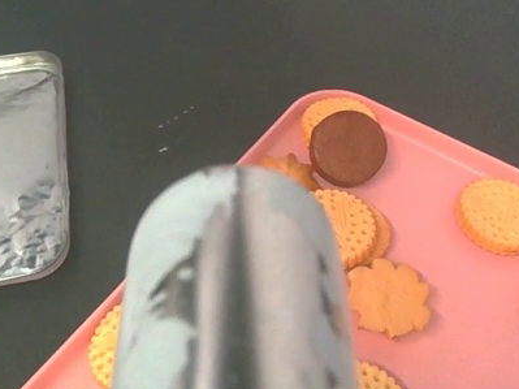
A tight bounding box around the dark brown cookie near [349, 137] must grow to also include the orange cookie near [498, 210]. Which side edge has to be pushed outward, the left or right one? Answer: right
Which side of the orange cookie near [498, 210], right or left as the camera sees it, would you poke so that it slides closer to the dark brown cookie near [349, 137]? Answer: right
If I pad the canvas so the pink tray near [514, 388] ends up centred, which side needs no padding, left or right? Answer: left
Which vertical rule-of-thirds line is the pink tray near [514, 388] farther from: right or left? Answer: left
